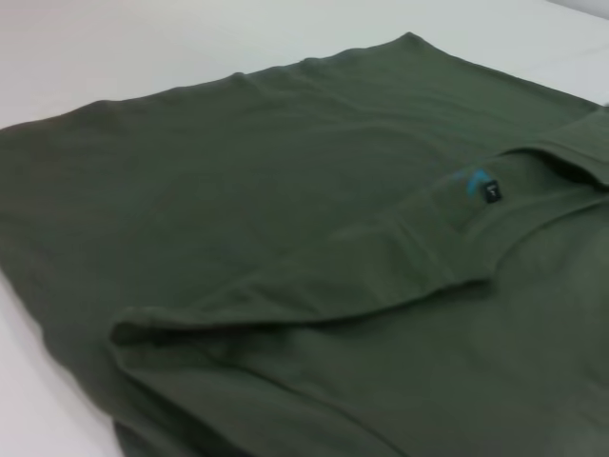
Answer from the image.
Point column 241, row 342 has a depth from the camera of 27 cm.
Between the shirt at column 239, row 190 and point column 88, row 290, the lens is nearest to point column 88, row 290.
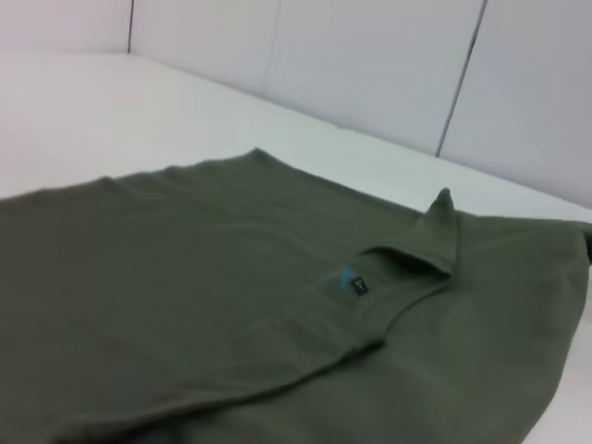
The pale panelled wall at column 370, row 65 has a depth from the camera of 100 cm.
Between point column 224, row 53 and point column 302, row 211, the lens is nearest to point column 302, row 211.
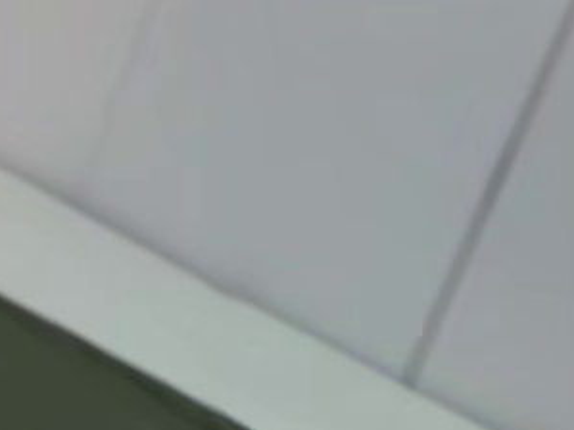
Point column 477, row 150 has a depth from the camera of 100 cm.
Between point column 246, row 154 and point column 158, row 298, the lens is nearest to point column 158, row 298.
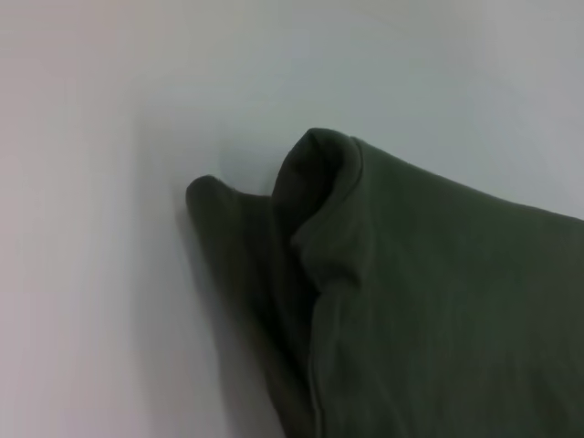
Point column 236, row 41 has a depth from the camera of 29 cm.
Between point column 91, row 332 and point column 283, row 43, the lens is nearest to point column 91, row 332.
